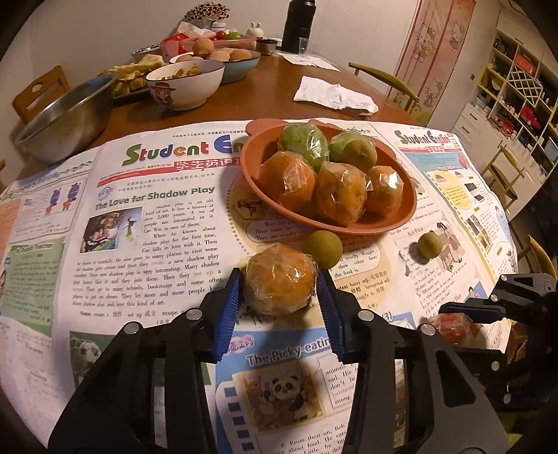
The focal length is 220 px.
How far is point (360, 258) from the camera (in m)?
0.15
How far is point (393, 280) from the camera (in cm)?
14.2
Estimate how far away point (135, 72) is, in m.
0.26
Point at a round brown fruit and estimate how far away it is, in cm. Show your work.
Location: (287, 178)
Edges: (269, 158), (308, 203)
Size in the image = sqrt((308 - 269)^2 + (203 - 158)^2) = 60 px
Real size: about 4.0 cm
Distance = focal length * real size / size in the image = 220 * 4.0 / 60 = 14.7 cm
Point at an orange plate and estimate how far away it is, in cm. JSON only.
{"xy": [264, 131], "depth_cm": 18.5}
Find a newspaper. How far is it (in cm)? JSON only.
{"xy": [144, 222], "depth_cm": 13.9}
